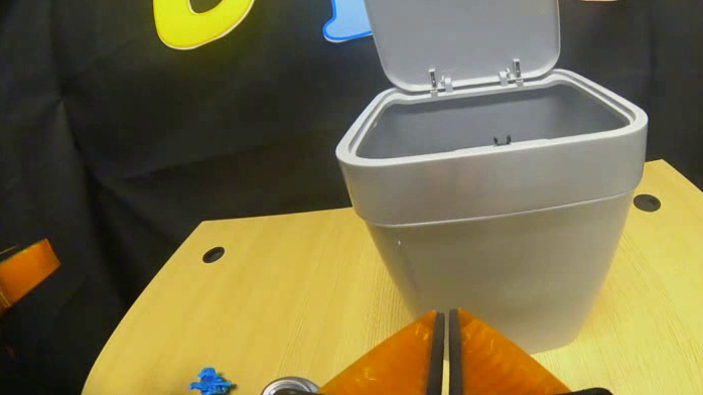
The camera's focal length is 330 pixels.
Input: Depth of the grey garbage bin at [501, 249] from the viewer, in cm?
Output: 17.5 centimeters, roughly.
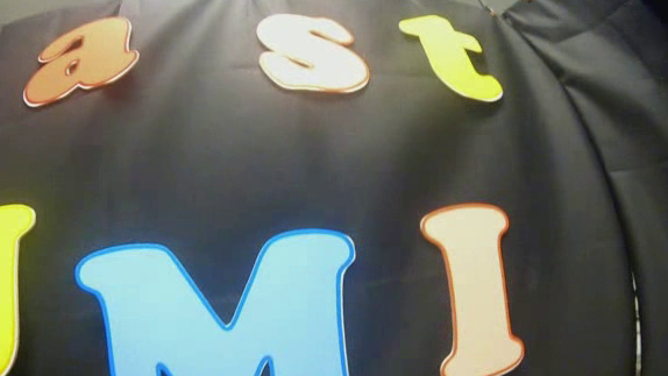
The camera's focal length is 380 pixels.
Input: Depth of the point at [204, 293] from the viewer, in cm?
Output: 40.6 centimeters, roughly.
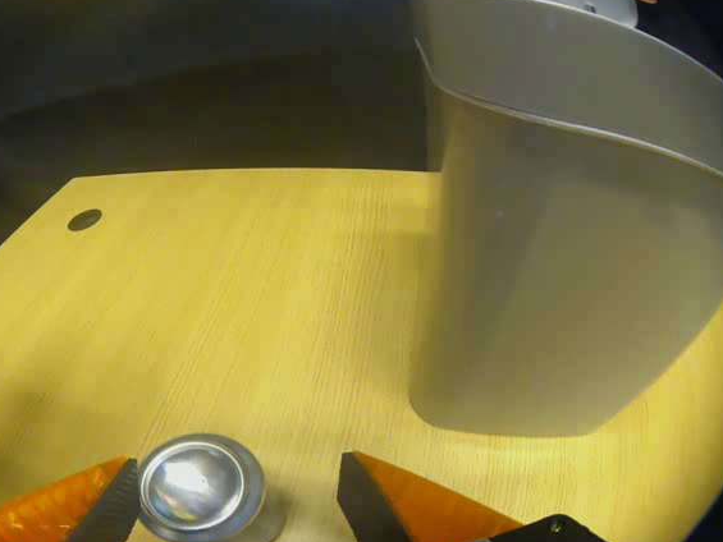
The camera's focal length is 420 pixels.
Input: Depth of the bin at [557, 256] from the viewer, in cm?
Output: 13.8 centimeters, roughly.
